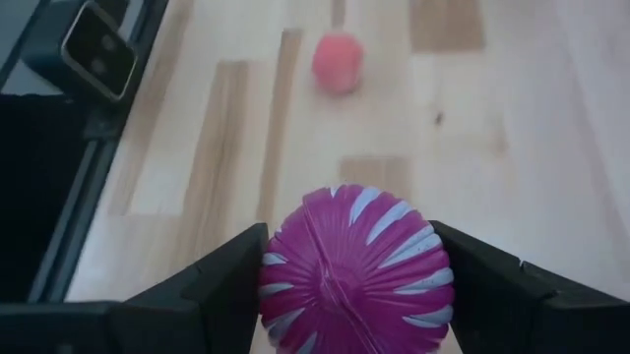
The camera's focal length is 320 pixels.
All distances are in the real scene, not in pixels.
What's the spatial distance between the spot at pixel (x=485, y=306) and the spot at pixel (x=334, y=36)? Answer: approximately 6.1 in
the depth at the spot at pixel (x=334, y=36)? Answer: approximately 7.1 in
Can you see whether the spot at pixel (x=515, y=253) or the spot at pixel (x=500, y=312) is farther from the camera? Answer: the spot at pixel (x=515, y=253)
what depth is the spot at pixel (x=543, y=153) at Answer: approximately 6.5 in
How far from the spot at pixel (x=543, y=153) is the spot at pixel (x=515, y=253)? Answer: approximately 2.2 in
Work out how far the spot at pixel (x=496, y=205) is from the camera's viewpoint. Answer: approximately 6.2 in
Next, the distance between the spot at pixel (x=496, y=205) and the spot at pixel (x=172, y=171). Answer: approximately 7.0 in
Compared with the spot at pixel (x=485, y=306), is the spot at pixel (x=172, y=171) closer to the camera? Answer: no
